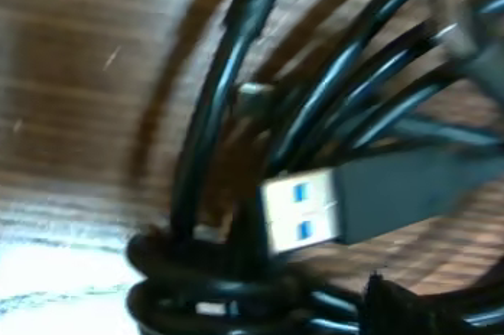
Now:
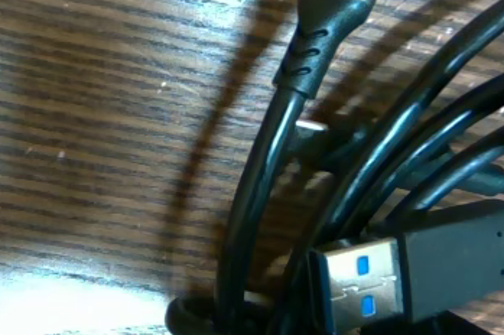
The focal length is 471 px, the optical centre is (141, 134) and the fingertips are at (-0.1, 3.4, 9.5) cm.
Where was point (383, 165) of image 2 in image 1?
[325, 104]
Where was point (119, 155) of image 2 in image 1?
[75, 128]
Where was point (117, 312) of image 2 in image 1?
[84, 273]
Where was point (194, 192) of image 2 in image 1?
[147, 160]
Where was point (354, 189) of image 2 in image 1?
[298, 126]
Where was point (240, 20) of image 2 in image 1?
out of view
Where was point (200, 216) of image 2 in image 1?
[155, 181]
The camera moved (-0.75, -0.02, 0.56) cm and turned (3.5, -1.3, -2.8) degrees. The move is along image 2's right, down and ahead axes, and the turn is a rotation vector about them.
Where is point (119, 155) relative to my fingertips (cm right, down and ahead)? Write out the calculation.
Match in image 1: (75, 128)
Lens distortion: small
With the camera's turn undone = (75, 128) rotated by (-3.5, 1.3, 2.8) degrees = (85, 154)
Disparity in x = 85 - 119 = -34 px
Pixels from centre = 85 - 141 = -56 px
Depth = (focal length * move right - pixels from centre * move ahead) / disparity = (471 * (-0.75) - (-56) * 0.56) / (-34) = (-353.25 - (-31.36)) / (-34) = -321.89 / (-34) = 9.5 cm
Right of the camera = (x - centre x) * depth / focal length = (119 - 141) * 9.5 / 471 = -0.4 cm
Down from the camera = (y - centre y) * depth / focal length = (155 - 134) * 9.5 / 471 = 0.4 cm
Offset = (right, down, depth) - fingertips = (-0.4, 0.4, 9.5) - (-0.1, 3.4, 9.5) = (-0.3, -3.0, 0.0) cm
Would closing now pinch that exact spot? no
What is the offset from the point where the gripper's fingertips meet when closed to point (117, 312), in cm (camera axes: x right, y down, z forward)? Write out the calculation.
Match in image 1: (84, 273)
Lens distortion: small
With the camera's turn undone = (84, 273) rotated by (-3.5, 1.3, 2.8) degrees = (86, 302)
Disparity in x = 86 - 117 = -31 px
Pixels from centre = 86 - 141 = -55 px
Depth = (focal length * move right - pixels from centre * move ahead) / disparity = (471 * (-0.75) - (-55) * 0.56) / (-31) = (-353.25 - (-30.8)) / (-31) = -322.45 / (-31) = 10.4 cm
Right of the camera = (x - centre x) * depth / focal length = (117 - 141) * 10.4 / 471 = -0.5 cm
Down from the camera = (y - centre y) * depth / focal length = (312 - 134) * 10.4 / 471 = 3.9 cm
Offset = (right, down, depth) - fingertips = (-0.5, 3.9, 10.4) - (-0.1, 3.4, 9.5) = (-0.4, 0.5, 0.9) cm
Would closing now pinch that exact spot? maybe
